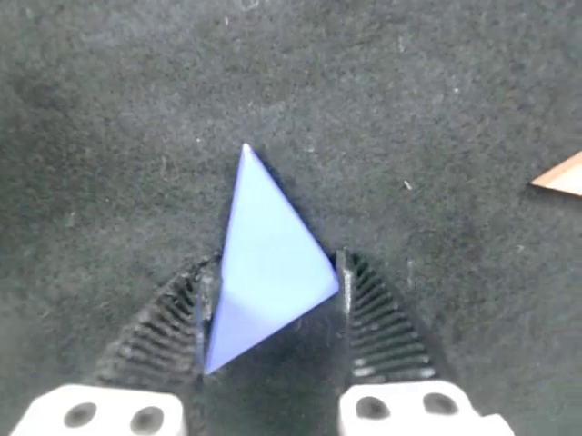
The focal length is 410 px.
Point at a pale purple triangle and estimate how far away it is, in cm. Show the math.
Location: (264, 235)
Endpoints: (222, 258), (337, 277)
Span in the image = √((337 - 222)² + (277 - 258)²) = 117 px
Physical span ≈ 3.2 cm
Distance = focal length · physical span / span in the image = 410 · 3.2 / 117 = 11.2 cm
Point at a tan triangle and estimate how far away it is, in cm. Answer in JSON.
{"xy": [562, 175], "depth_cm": 12.3}
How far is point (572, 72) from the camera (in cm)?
11.8
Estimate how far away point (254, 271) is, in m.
0.11
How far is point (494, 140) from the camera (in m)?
0.12
